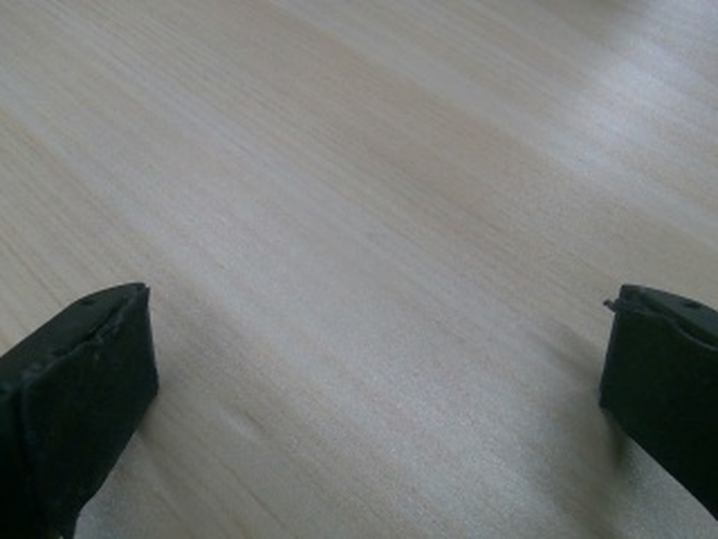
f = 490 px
the spot at pixel column 467, row 104 depth from viewpoint:
5.4 inches
the spot at pixel column 633, row 149 distance from viewpoint:
5.2 inches
the spot at pixel column 313, row 486 z-depth:
3.6 inches
estimated 3D distance, the spot at pixel column 337, row 337 to the spot at pixel column 313, row 486:
1.2 inches
